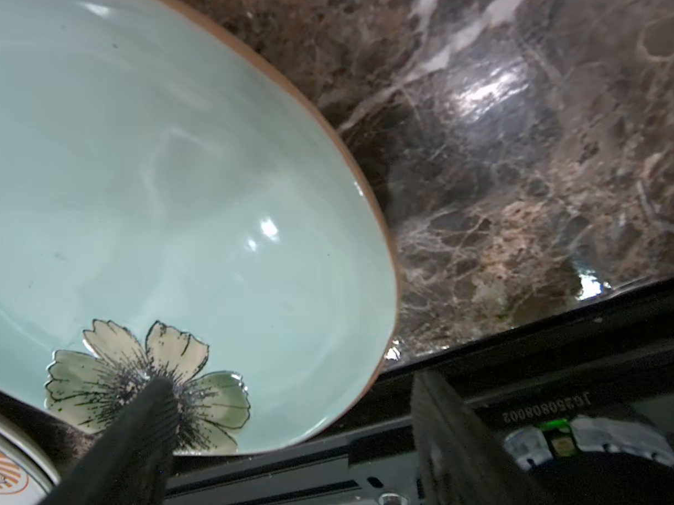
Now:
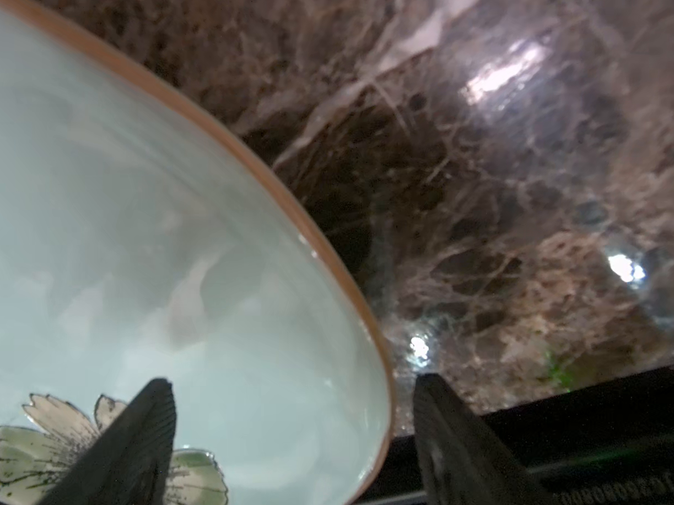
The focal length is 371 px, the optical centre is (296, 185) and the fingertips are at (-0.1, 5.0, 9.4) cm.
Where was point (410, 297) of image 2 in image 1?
[410, 246]
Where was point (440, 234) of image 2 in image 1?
[436, 199]
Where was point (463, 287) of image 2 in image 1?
[449, 240]
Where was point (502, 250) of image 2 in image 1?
[478, 213]
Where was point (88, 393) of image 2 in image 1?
[143, 320]
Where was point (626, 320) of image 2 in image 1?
[559, 269]
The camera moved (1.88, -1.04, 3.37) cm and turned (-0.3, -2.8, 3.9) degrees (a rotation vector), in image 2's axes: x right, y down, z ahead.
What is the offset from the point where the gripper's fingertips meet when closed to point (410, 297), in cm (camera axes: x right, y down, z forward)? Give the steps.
Same point in image 1: (410, 246)
Lens distortion: small
Corrected for the turn = (410, 246) rotated by (0.3, 2.8, -3.9) degrees = (434, 236)
Disparity in y = 236 - 297 = -61 px
Pixels from centre = 236 - 185 = 51 px
Depth = (focal length * move down - pixels from centre * move ahead) / disparity = (371 * (-1.04) - 51 * 3.37) / (-61) = (-385.84 - 171.87) / (-61) = -557.71 / (-61) = 9.1 cm
Right of the camera ~ 2.8 cm
Down from the camera ~ 2.6 cm
Offset = (right, down, depth) - fingertips = (2.8, 2.6, 9.1) - (-0.1, 5.0, 9.4) = (2.9, -2.4, -0.3) cm
Is that point where the fingertips would close? no
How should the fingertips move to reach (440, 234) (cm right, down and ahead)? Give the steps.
Same point in image 1: (436, 199)
Lens distortion: small
Corrected for the turn = (436, 199) rotated by (0.3, 2.8, -3.9) degrees = (458, 187)
Disparity in y = 187 - 234 = -47 px
Pixels from centre = 187 - 185 = 2 px
Depth = (focal length * move down - pixels from centre * move ahead) / disparity = (371 * (-1.04) - 2 * 3.37) / (-47) = (-385.84 - 6.74) / (-47) = -392.58 / (-47) = 8.4 cm
Right of the camera = (x - centre x) * depth / focal length = (440 - 296) * 8.4 / 371 = 3.3 cm
Down from the camera = (y - centre y) * depth / focal length = (234 - 185) * 8.4 / 371 = 1.1 cm
Offset = (right, down, depth) - fingertips = (3.3, 1.1, 8.4) - (-0.1, 5.0, 9.4) = (3.4, -3.9, -1.0) cm
Is that point where the fingertips would close? no
